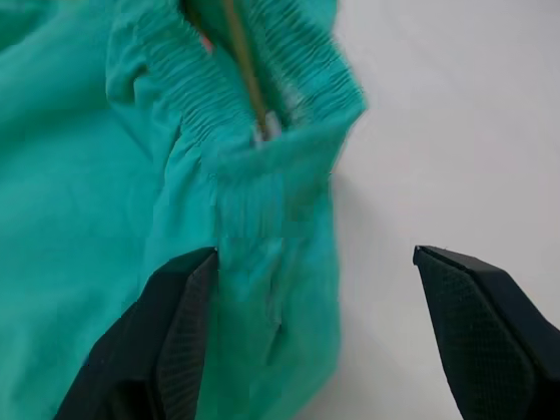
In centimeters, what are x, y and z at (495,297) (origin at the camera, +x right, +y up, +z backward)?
(3.9, -1.6, -7.0)

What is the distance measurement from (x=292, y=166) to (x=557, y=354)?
0.067 meters

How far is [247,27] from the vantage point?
0.116 m

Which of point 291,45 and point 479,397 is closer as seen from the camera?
point 479,397

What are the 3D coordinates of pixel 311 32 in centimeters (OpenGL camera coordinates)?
(0.9, 5.0, -11.4)

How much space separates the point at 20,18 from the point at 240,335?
0.546 ft

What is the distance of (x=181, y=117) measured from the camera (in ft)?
0.382

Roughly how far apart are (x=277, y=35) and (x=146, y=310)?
0.085 meters

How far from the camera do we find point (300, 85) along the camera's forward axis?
0.114 meters

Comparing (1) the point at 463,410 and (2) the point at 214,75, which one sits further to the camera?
(2) the point at 214,75

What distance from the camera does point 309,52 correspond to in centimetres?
11.4

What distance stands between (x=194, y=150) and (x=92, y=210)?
4.4 cm

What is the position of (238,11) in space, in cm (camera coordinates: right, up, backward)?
(-1.2, 5.8, -11.6)

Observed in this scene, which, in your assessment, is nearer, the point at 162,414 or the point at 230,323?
the point at 162,414

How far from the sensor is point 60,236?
121 millimetres

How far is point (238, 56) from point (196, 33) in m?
0.015

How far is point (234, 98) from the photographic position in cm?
11.7

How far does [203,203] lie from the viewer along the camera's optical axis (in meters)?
0.105

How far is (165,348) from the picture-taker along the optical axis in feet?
0.206

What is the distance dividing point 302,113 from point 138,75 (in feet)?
0.178

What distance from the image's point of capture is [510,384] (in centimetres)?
6.4
